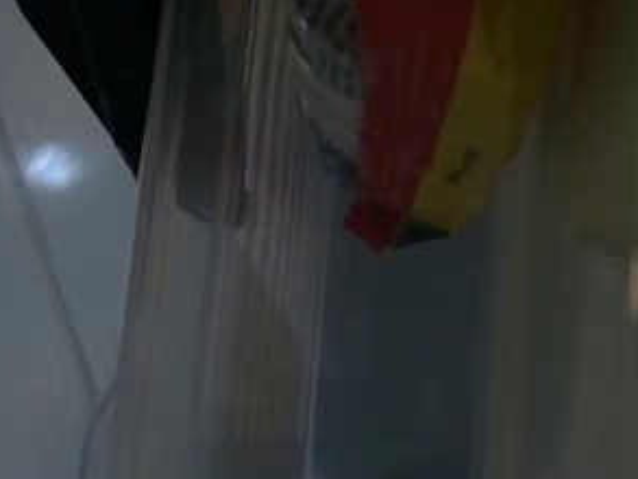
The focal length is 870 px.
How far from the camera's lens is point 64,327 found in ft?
2.85

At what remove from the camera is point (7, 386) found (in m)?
0.85

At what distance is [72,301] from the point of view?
2.851 feet

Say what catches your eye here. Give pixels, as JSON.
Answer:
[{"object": "red-and-yellow packet", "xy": [434, 51]}, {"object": "clear container", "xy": [458, 312]}]

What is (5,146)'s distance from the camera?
79.2cm
